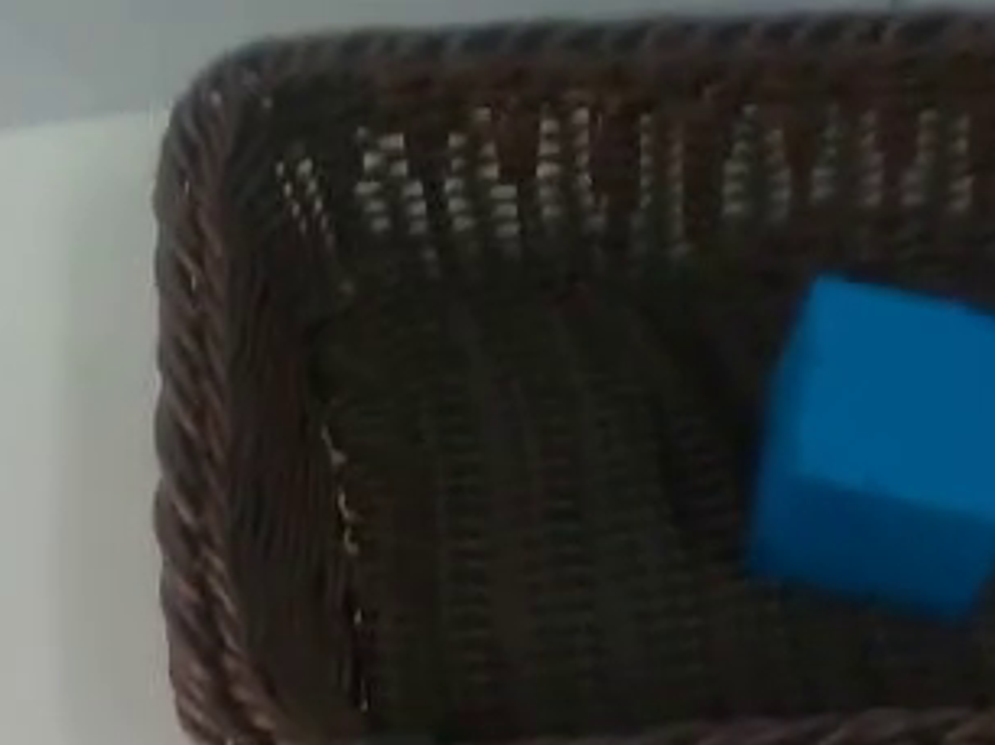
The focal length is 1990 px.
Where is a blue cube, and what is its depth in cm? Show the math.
Position in the image: (895, 444)
Endpoints: (868, 598), (934, 296)
Size in the image = sqrt((934 - 868)**2 + (598 - 296)**2) = 309 px
Real size ~ 6.8 cm
Distance from the camera = focal length * real size / size in the image = 1990 * 6.8 / 309 = 43.8 cm
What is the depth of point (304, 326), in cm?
48.3
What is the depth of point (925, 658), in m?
0.45
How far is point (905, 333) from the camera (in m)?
0.43
